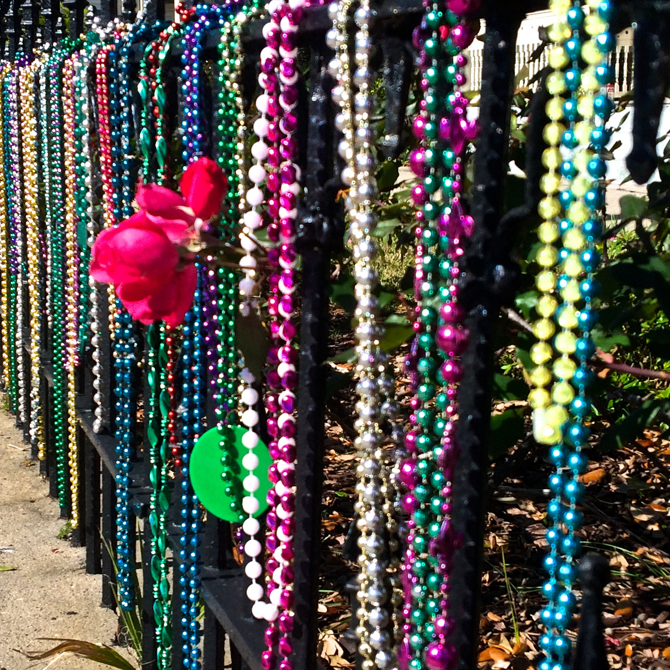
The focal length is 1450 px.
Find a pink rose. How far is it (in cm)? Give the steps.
Location: (156, 246)
Opposite edges: (128, 310), (206, 158)
Span in the image = sqrt((206 - 128)**2 + (310 - 158)**2) = 171 px
Actual span ~ 12.2 cm
Depth = focal length * actual span / span in the image = 1450 * 12.2 / 171 = 103.5 cm
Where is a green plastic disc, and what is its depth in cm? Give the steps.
Location: (214, 469)
Opposite edges: (204, 433), (254, 515)
Span in the image = sqrt((254 - 204)**2 + (515 - 433)**2) = 96 px
Actual span ~ 8.0 cm
Depth = focal length * actual span / span in the image = 1450 * 8.0 / 96 = 120.8 cm
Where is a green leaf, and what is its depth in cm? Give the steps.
Location: (253, 342)
Opposite edges: (251, 310), (259, 381)
Span in the image = sqrt((259 - 251)**2 + (381 - 310)**2) = 71 px
Actual span ~ 5.5 cm
Depth = focal length * actual span / span in the image = 1450 * 5.5 / 71 = 112.3 cm
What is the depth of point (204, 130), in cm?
125.2
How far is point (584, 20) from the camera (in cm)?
82.7
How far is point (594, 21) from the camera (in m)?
0.814
